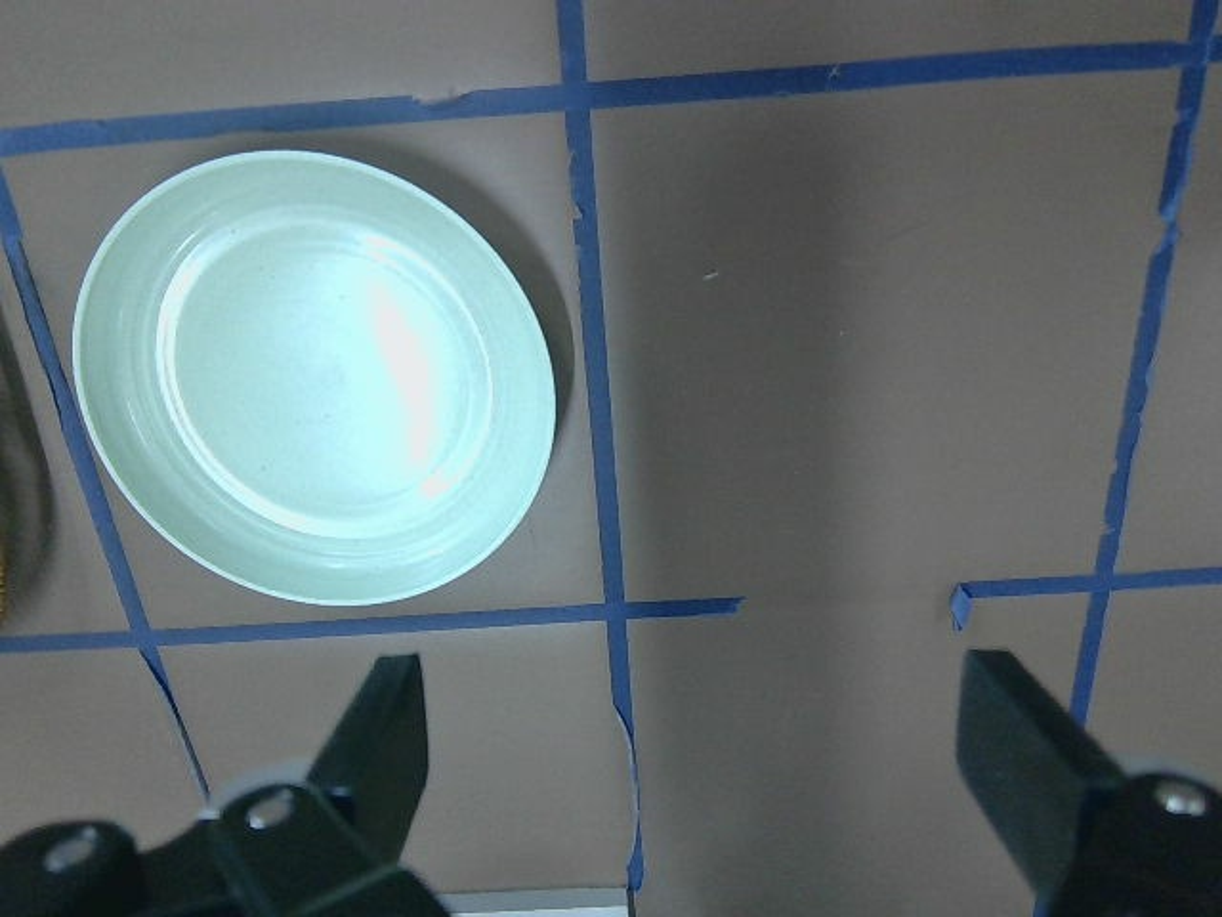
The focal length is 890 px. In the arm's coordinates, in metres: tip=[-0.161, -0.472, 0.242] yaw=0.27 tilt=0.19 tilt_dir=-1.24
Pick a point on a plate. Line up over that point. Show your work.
Plate: pixel (316, 390)
Spot straight below the gripper: (656, 326)
Offset right in the image ~ -0.148 m
Offset up in the image ~ -0.023 m
Image right, in the arm's axes = (cos(yaw), sin(yaw)) = (cos(0.27), sin(0.27)) = (0.964, 0.267)
Image up, in the arm's axes = (-sin(yaw), cos(yaw)) = (-0.267, 0.964)
Move = offset right * image right + offset up * image up = -0.148 * (0.964, 0.267) + (-0.023) * (-0.267, 0.964) = (-0.137, -0.062) m
Target = tip + move = (-0.161, -0.472) + (-0.137, -0.062) = (-0.298, -0.534) m
Length of the move = sqrt((-0.137)**2 + (-0.062)**2) = 0.150 m
Lined up to begin with (within 0.02 m)? 0.150 >= 0.02, so no
